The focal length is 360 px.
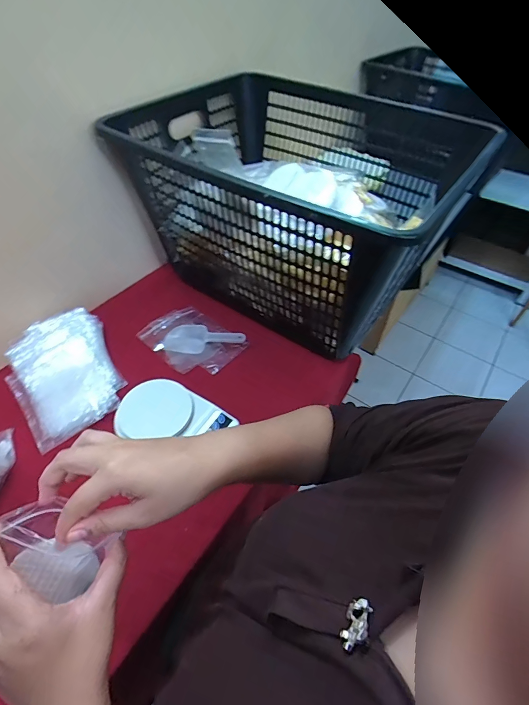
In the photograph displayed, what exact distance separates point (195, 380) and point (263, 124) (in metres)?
0.659

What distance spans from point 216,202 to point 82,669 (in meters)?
0.526

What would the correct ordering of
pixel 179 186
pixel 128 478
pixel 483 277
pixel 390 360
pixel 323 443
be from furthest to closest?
pixel 483 277
pixel 390 360
pixel 179 186
pixel 323 443
pixel 128 478

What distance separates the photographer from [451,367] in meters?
1.906

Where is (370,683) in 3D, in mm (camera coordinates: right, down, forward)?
(48, 151, 165)

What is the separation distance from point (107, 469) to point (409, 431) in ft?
0.766

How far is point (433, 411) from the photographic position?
290mm

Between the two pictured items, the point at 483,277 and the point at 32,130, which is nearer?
the point at 32,130

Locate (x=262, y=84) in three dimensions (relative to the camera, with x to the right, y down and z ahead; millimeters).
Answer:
(-5, -604, 814)

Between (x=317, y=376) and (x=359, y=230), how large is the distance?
33.1 centimetres

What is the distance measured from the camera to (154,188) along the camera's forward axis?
2.018ft

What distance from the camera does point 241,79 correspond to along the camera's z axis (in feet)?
2.554

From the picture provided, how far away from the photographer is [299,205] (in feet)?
1.435

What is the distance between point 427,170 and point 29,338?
33.74 inches

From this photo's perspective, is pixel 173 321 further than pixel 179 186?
Yes

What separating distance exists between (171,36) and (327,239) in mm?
1150

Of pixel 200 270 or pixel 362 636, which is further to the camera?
pixel 200 270

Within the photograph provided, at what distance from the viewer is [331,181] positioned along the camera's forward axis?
0.533 m

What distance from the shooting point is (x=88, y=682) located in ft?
0.772

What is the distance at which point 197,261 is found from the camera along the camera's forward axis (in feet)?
2.298

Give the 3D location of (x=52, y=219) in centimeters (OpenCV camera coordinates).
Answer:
(-42.7, -26.7, 72.7)

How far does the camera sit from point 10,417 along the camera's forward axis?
589 millimetres

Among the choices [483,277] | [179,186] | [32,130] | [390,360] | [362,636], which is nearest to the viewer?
[362,636]
